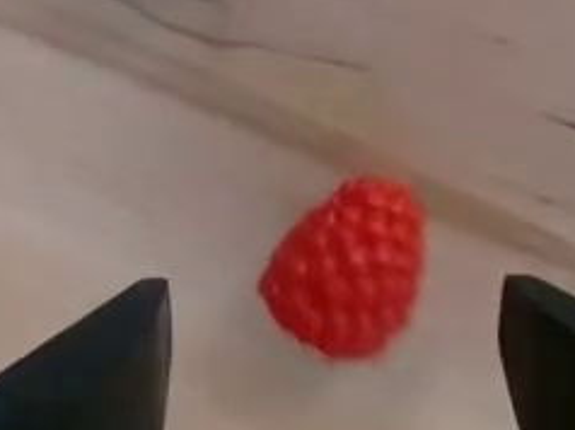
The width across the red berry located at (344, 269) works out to 3 cm.
